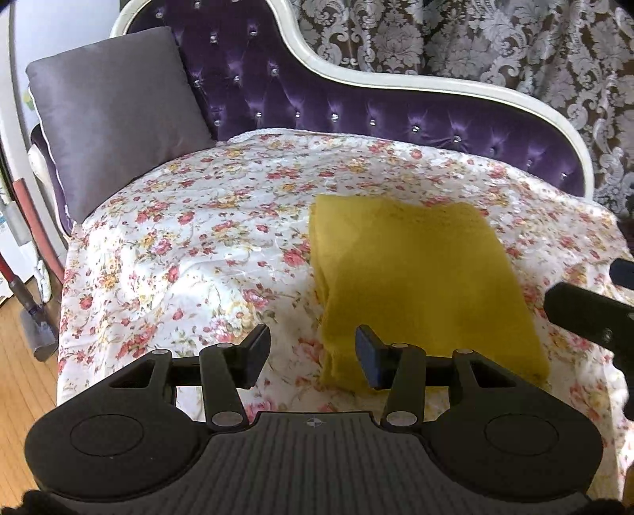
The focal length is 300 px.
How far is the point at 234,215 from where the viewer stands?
36.1 centimetres

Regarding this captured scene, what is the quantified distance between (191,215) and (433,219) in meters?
0.304

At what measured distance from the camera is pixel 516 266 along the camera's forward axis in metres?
0.293

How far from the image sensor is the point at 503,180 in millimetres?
475

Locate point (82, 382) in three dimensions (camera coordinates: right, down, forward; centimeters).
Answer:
(-22.7, 11.5, 20.9)

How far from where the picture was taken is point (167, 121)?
49.2 centimetres

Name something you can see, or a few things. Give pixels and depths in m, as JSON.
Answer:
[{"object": "floral cover", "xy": [190, 254], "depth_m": 0.305}, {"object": "folded yellow cloth", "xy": [420, 285], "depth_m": 0.239}]

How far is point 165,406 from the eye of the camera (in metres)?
0.060

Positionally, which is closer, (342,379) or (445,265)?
(342,379)

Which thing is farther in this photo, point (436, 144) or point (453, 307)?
point (436, 144)

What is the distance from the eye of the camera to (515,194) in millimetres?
428

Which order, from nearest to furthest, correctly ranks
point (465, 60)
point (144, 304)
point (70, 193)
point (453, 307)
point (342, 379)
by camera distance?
point (342, 379)
point (453, 307)
point (144, 304)
point (70, 193)
point (465, 60)

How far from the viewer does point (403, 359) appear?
3.68 inches

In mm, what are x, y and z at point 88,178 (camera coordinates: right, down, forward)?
(-390, -151, 389)

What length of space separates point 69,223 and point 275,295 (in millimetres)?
441

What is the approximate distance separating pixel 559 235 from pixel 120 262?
674mm

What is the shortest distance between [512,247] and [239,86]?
2.244ft

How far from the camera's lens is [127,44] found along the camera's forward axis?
38.9cm
